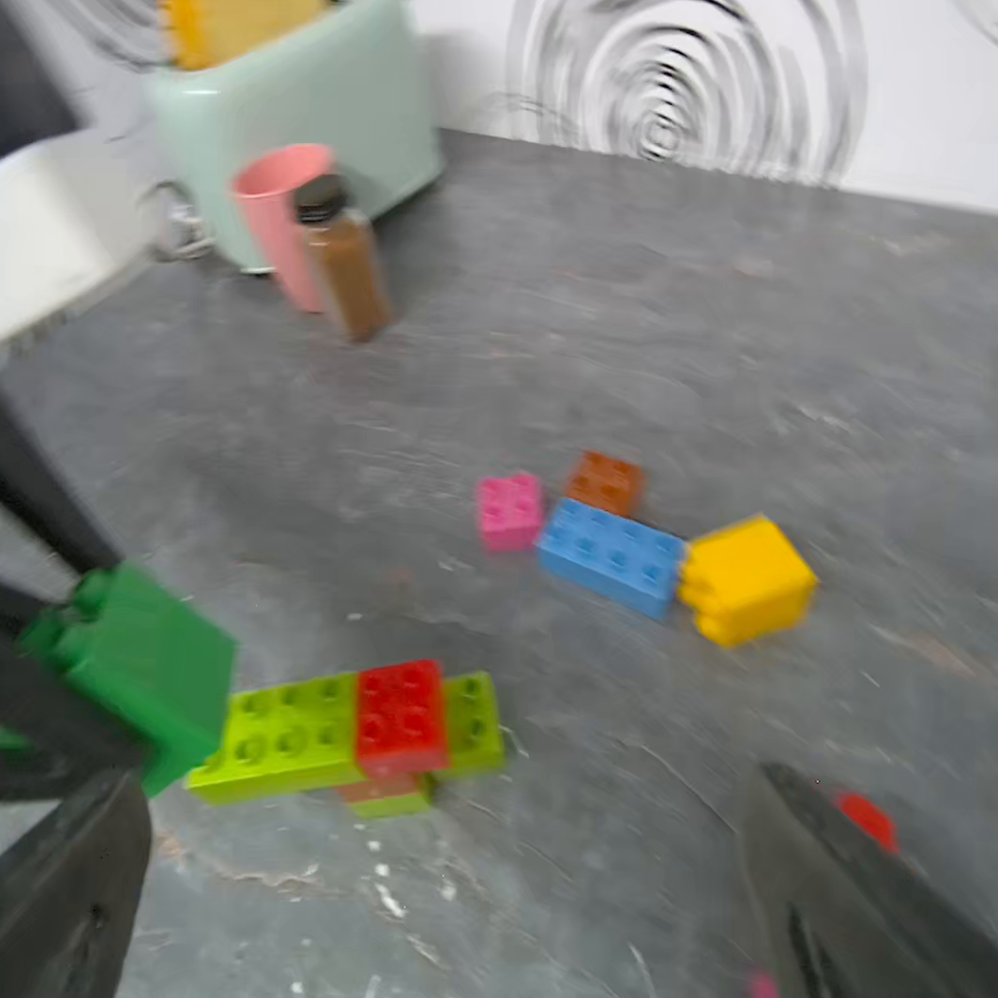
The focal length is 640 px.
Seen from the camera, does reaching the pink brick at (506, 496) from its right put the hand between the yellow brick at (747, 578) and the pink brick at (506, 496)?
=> yes
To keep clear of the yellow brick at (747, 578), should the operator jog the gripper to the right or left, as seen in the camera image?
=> left
